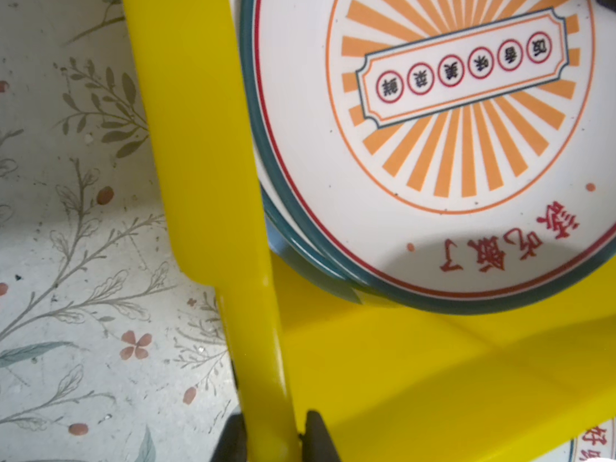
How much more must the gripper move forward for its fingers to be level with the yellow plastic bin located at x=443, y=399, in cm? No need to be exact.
Around 3 cm to go.
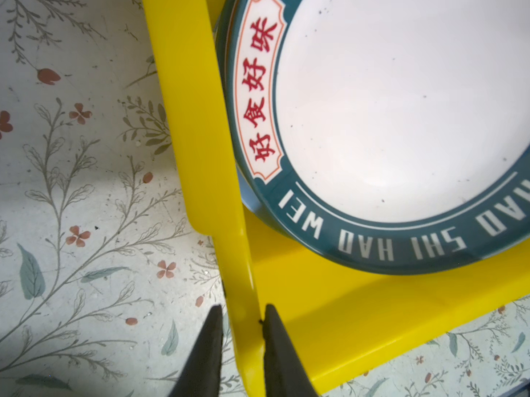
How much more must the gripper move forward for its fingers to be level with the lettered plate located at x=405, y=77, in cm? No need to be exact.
Around 7 cm to go.
